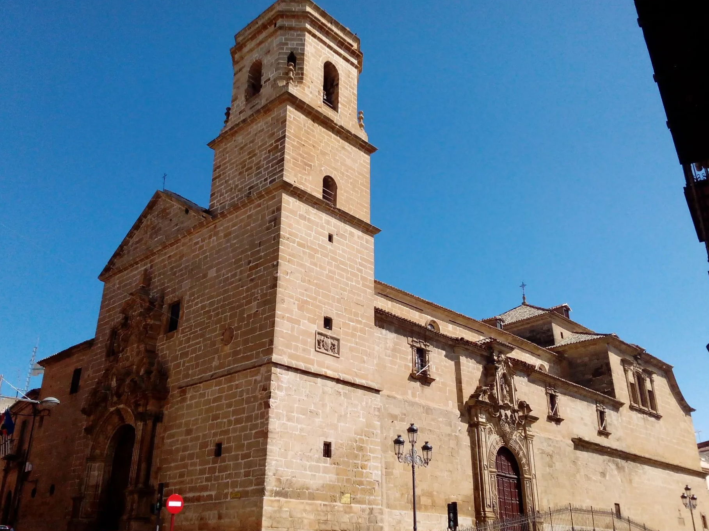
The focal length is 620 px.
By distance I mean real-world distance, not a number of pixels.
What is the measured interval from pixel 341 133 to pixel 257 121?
2.48m

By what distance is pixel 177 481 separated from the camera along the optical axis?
590 inches

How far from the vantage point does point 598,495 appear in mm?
23429

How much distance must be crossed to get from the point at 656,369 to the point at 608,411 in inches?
270

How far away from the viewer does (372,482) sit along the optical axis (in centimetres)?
1479

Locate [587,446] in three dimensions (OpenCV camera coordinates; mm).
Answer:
(8980, 6981, 23861)

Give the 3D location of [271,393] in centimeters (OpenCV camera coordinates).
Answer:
(-181, 280, 1354)

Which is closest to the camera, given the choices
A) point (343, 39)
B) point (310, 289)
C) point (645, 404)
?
point (310, 289)

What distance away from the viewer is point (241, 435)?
1380 centimetres

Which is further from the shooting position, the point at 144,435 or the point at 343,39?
the point at 343,39

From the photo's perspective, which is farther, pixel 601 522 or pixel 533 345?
pixel 533 345

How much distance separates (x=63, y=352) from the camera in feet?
71.9

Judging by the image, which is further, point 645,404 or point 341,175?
point 645,404

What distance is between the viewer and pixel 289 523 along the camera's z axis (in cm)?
1285

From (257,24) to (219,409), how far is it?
475 inches

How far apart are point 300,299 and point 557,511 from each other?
12463mm

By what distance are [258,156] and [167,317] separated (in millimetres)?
5310

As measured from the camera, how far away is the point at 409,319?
878 inches

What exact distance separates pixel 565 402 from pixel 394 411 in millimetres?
10280

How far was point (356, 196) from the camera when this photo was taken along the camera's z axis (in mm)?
18215

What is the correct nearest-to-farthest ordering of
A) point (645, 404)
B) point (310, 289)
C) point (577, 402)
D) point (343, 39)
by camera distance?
point (310, 289)
point (343, 39)
point (577, 402)
point (645, 404)

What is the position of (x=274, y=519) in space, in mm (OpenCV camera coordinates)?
(-1633, 5182, 12629)

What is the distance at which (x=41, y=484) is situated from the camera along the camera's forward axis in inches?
791
